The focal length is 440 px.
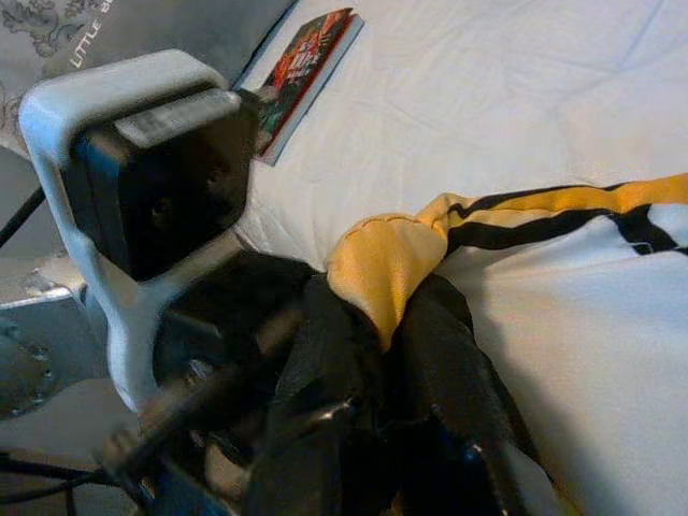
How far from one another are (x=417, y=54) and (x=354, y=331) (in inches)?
15.16

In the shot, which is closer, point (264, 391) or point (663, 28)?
point (264, 391)

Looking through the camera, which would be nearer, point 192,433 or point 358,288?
point 358,288

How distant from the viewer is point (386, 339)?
71 mm

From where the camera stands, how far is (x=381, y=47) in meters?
0.452

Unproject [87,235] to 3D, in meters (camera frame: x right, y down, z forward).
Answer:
(-0.063, -0.005, 0.108)

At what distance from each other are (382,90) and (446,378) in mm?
387

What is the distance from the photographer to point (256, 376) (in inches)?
4.45

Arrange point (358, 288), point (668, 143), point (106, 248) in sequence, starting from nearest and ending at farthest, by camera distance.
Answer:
point (358, 288), point (106, 248), point (668, 143)

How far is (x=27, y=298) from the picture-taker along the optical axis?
0.573ft

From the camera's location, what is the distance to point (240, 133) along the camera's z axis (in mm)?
110

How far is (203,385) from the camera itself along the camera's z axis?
113 millimetres

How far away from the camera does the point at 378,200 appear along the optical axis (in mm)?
338

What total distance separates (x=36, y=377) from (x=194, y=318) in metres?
0.120

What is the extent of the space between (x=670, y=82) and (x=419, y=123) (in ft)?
0.536

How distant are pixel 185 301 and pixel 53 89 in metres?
0.060

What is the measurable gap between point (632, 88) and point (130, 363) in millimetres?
266

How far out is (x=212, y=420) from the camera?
113 millimetres

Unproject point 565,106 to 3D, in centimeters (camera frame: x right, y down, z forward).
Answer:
(13.0, -8.7, 25.3)

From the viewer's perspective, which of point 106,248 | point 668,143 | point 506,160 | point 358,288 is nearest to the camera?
point 358,288

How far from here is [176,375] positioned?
12.4 cm

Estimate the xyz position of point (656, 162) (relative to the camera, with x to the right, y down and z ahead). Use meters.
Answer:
(0.138, -0.041, 0.192)

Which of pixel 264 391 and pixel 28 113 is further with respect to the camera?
pixel 264 391
